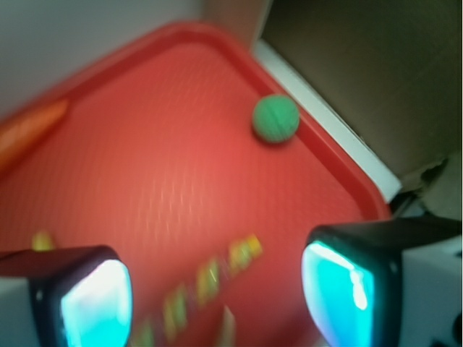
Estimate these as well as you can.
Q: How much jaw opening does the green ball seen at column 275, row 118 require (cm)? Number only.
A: 4.3
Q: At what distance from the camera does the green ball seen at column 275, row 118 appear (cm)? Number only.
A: 21.5
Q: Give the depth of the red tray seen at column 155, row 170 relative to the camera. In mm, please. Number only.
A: 219
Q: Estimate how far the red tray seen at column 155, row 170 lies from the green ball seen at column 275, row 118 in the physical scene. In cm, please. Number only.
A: 11.9
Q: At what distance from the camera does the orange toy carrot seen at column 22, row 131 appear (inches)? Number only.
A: 8.1
